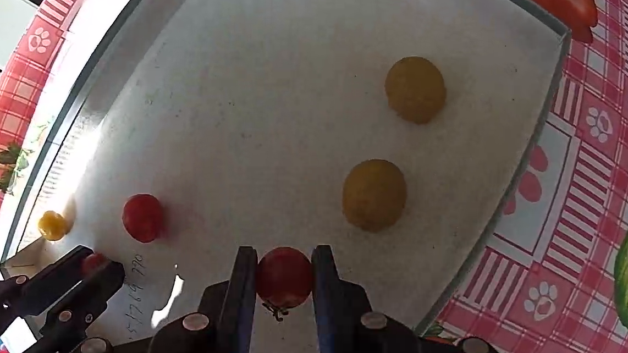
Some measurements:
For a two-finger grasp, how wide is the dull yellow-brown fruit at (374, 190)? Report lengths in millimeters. Approximately 24 millimeters.
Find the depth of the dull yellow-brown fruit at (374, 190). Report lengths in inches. It's roughly 4.7 inches from the lens.
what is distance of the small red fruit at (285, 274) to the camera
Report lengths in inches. The depth is 4.5 inches.
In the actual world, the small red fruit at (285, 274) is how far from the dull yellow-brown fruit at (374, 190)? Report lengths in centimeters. About 4.3 centimeters, straight-line.
